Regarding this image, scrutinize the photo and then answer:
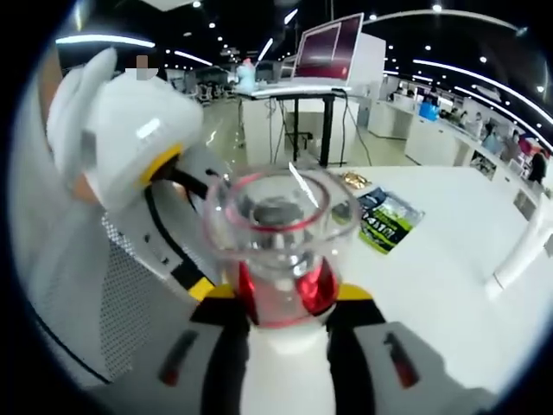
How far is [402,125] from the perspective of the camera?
120.53 inches

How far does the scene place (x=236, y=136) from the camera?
2879 millimetres

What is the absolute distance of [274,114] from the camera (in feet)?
5.168

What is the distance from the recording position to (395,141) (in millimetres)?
3162

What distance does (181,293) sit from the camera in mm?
111

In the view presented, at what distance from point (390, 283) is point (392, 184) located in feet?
0.834

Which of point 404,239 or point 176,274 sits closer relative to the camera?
point 176,274

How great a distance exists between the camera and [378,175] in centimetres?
39.3

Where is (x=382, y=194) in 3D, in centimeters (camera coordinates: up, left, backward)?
(1.8, -18.9, -33.1)

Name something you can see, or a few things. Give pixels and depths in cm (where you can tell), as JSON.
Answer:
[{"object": "round white table", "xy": [449, 259]}, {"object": "small gold packet", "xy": [354, 179], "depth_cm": 37.4}, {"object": "green-and-black printed packet", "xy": [386, 221], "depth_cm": 26.7}]

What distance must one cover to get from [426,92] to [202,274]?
19.747 feet

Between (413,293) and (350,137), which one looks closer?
(413,293)

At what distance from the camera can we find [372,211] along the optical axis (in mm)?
289

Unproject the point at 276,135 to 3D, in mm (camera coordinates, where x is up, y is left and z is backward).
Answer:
(676, 124, -1728)

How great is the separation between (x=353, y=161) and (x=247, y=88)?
6.651ft

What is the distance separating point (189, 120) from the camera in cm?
6.3

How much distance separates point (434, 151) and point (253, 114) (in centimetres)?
252.3

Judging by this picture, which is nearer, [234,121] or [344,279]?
[344,279]
